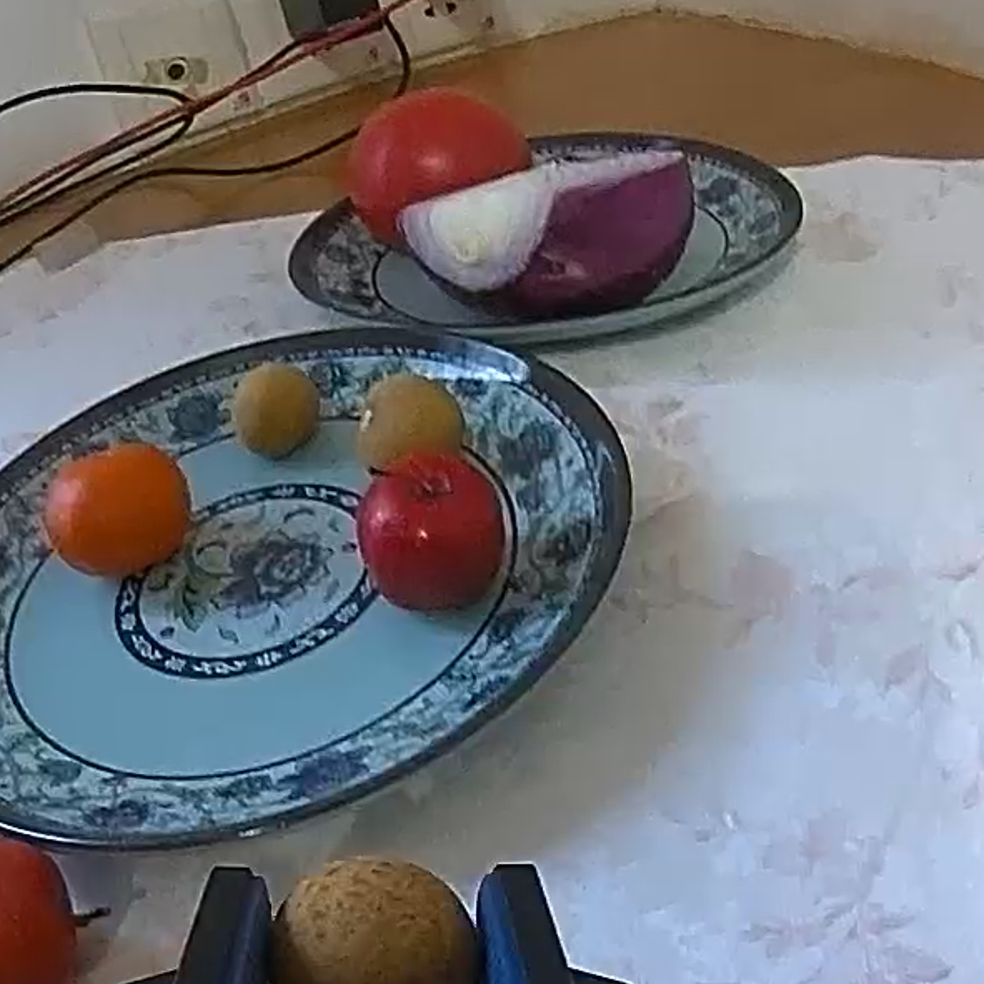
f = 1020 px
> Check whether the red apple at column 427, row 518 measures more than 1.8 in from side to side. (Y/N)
N
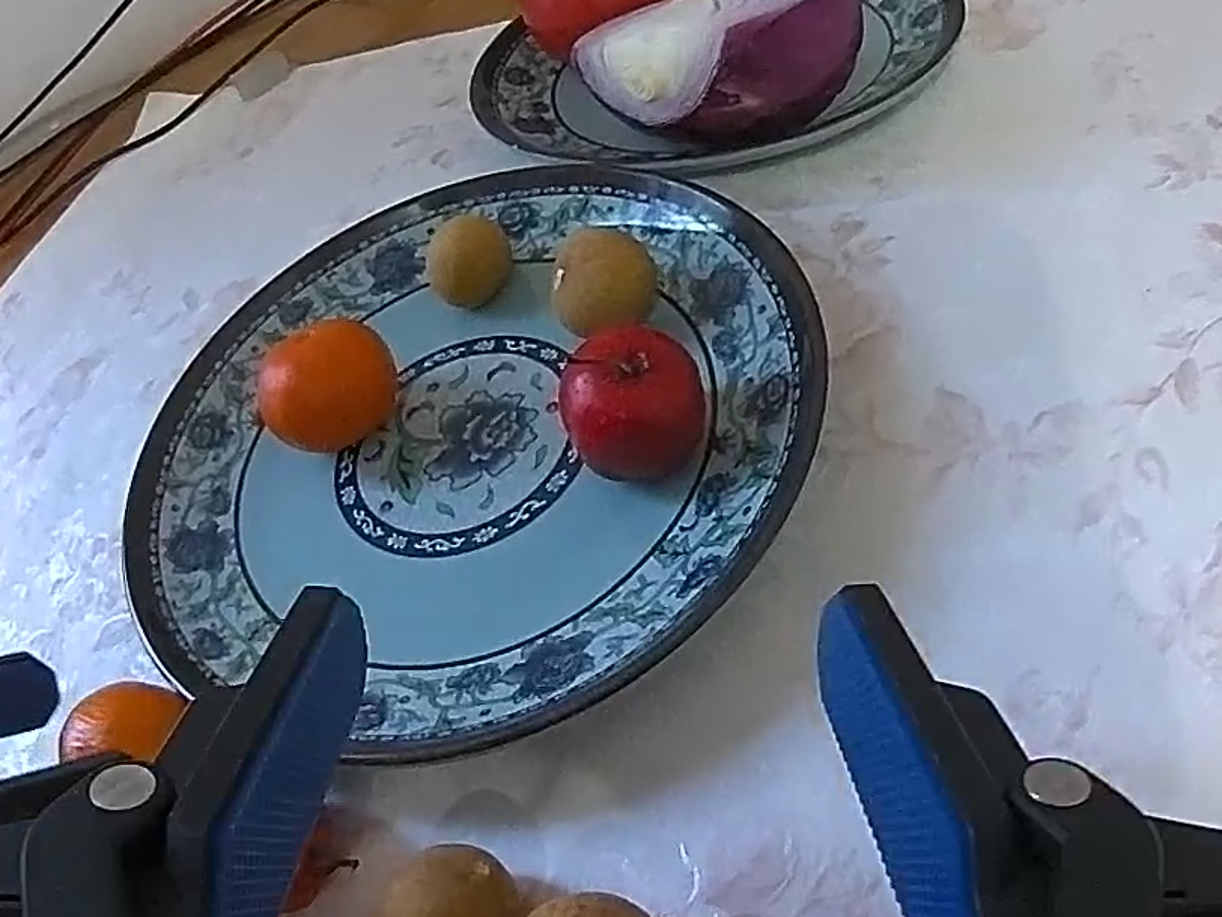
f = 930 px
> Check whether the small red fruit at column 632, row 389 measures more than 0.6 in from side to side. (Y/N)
Y
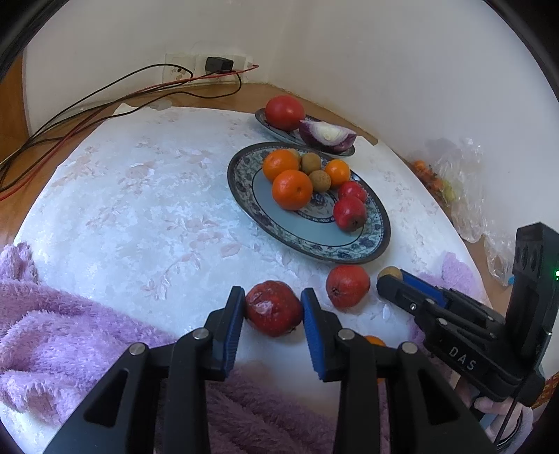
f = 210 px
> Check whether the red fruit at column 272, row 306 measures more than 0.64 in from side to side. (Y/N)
Y
